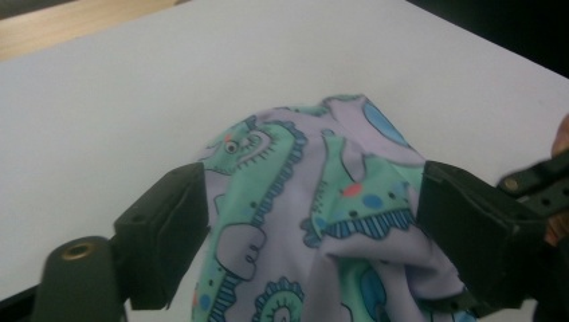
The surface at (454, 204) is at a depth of 7.9 centimetres.
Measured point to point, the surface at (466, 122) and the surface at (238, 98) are 23.0 centimetres apart.
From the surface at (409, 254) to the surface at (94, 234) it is 17.9 centimetres.
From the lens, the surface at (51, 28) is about 31.1 centimetres away.
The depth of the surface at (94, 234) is 17.7 centimetres.
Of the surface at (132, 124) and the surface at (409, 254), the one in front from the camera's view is the surface at (409, 254).
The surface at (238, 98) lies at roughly 26.4 centimetres from the camera.
